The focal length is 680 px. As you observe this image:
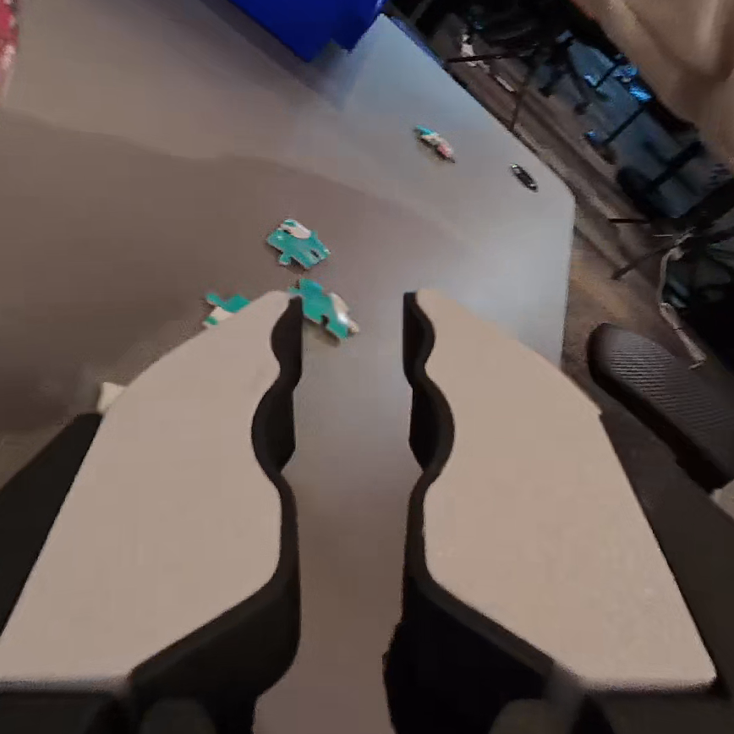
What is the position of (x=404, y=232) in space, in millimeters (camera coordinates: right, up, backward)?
(24, 85, -424)

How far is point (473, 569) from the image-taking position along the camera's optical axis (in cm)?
7.3

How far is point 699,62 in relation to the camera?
299 mm

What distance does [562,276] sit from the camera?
544 mm

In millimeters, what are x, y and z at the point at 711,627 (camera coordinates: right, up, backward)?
(34, -25, -68)

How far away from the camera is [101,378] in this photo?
0.23 m

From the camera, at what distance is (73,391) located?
0.724ft

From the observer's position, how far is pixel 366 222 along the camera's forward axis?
1.315 ft

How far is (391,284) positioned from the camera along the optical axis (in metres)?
0.38

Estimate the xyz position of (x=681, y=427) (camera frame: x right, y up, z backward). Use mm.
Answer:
(211, -39, -461)

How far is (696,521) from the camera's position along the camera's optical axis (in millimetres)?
79

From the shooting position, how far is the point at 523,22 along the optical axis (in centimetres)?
288.0
